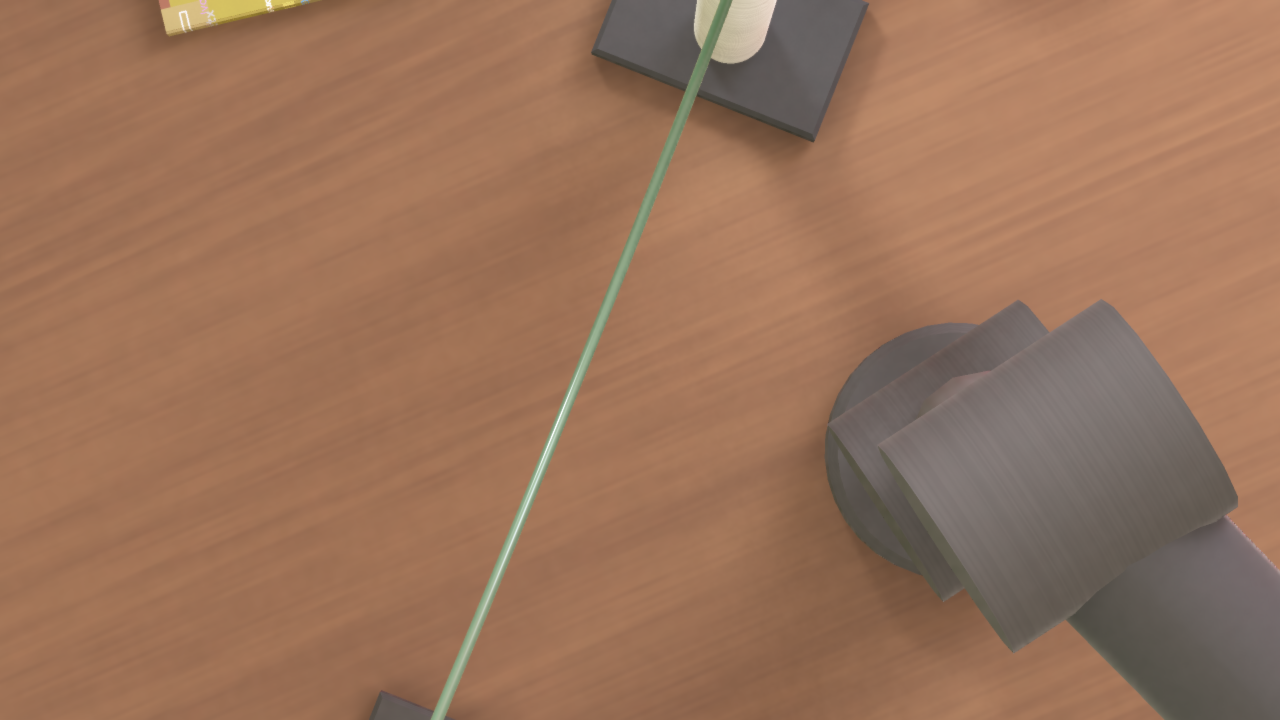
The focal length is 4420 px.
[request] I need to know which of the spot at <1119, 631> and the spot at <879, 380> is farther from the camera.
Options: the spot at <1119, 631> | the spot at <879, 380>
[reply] the spot at <879, 380>
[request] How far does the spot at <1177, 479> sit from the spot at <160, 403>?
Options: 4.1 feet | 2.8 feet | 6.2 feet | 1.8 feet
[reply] 1.8 feet
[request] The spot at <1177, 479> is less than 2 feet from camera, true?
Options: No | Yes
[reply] No
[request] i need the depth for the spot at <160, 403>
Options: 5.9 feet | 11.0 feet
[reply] 5.9 feet
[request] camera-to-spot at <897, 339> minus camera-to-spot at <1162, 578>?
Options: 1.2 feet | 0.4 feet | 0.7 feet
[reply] 1.2 feet
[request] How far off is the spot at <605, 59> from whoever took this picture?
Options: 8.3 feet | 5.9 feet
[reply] 5.9 feet
